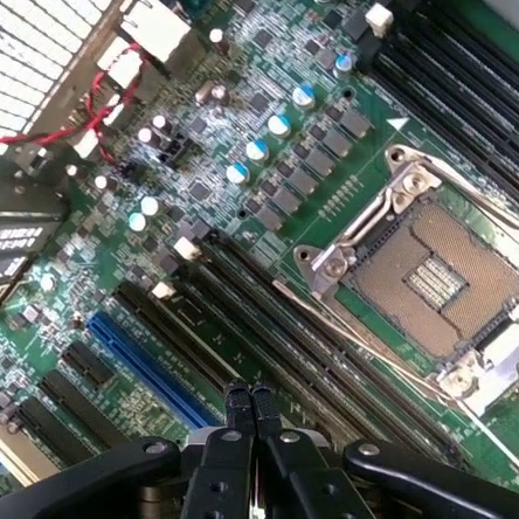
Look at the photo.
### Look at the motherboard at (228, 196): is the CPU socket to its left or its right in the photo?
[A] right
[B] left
A

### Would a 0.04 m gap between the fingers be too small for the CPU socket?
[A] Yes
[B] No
A

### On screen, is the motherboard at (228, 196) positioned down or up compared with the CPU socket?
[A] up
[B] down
A

